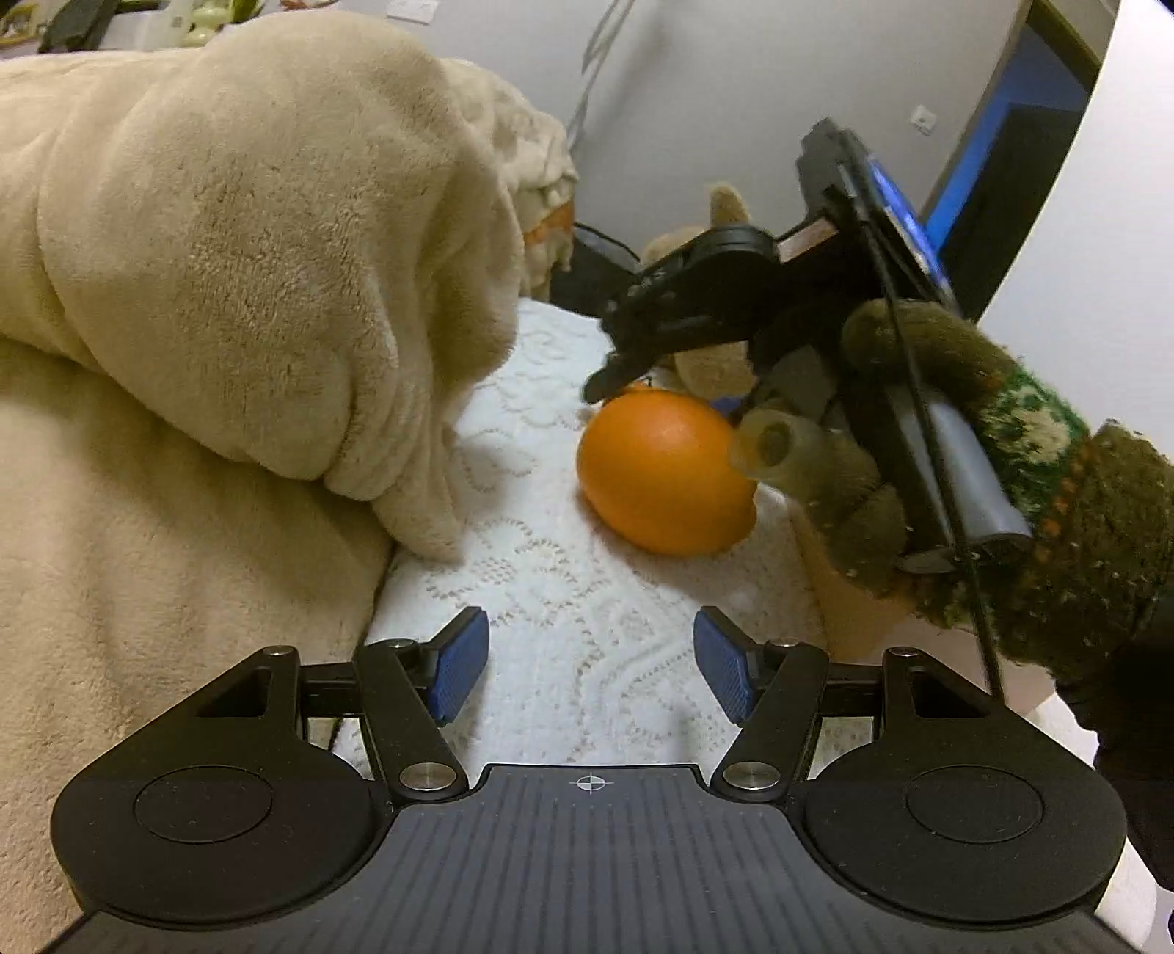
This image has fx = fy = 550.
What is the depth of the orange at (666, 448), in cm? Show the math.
Actual size ≈ 6.8 cm
Endpoints: (666, 391), (666, 554)
Size in the image = 554 - 391 = 163 px
Distance from the camera = focal length * actual size / size in the image = 550 * 6.8 / 163 = 22.9 cm
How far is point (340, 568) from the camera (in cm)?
16.6
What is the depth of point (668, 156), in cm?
155.5
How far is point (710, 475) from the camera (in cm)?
21.4
